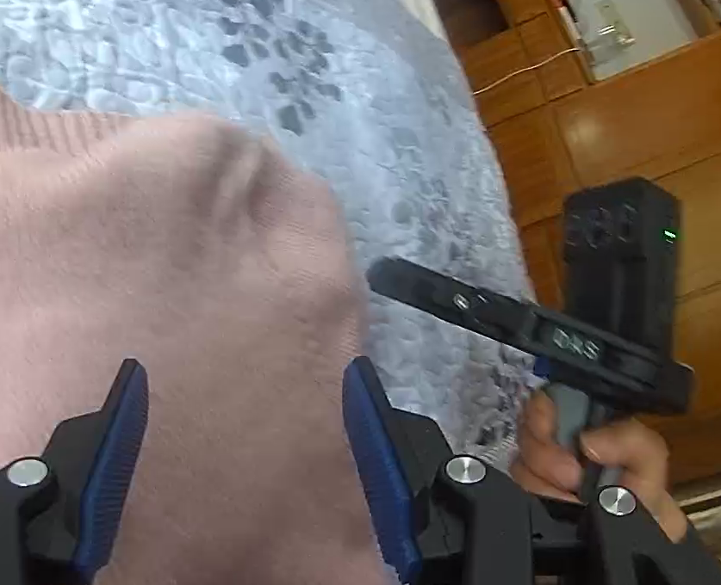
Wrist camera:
Operator: Let me know whether the surface at (594, 33) is farther from the camera than 400 cm. (yes/no)
Robot: No
Operator: what depth is the surface at (32, 3) at
Robot: Approximately 20.7 cm
Operator: Is the gap between the camera and the surface at (328, 43) smaller than 30 cm? (yes/no)
Robot: No
Operator: Estimate the camera's range to the surface at (45, 40).
Robot: Approximately 21.0 cm
